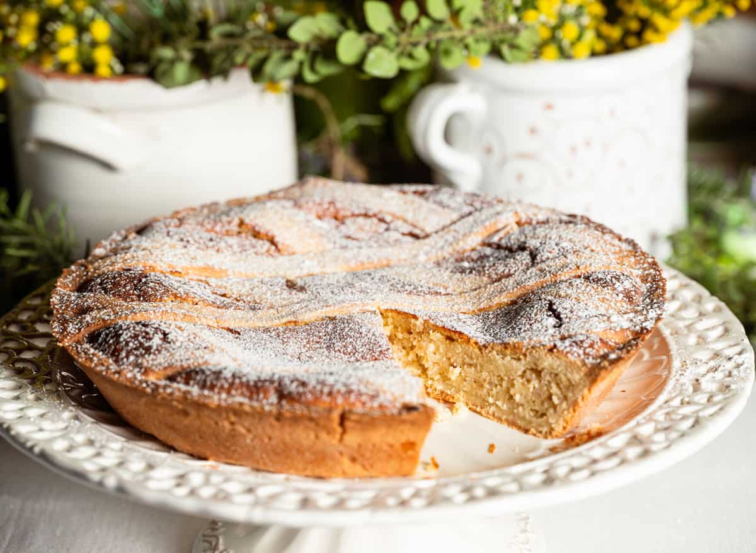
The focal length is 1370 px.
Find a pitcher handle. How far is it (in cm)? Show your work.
Pixel: (84, 133)
Endpoints: (31, 117), (145, 153)
Apparent size = sqrt((145 - 31)**2 + (153 - 117)**2) = 120 px
Actual size ~ 5.9 cm
Depth = focal length * actual size / apparent size = 1370 * 5.9 / 120 = 67.4 cm
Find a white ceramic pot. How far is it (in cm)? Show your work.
Pixel: (147, 146)
Endpoints: (16, 148), (295, 141)
Apparent size = sqrt((295 - 16)**2 + (148 - 141)**2) = 279 px
Actual size ~ 14.2 cm
Depth = focal length * actual size / apparent size = 1370 * 14.2 / 279 = 69.7 cm
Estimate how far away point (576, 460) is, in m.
0.508
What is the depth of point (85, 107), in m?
0.680
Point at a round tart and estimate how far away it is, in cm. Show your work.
Pixel: (355, 323)
Endpoints: (56, 332), (659, 305)
Apparent size = sqrt((659 - 56)**2 + (332 - 305)**2) = 604 px
Actual size ~ 25.0 cm
Depth = focal length * actual size / apparent size = 1370 * 25.0 / 604 = 56.7 cm
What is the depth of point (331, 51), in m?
0.683
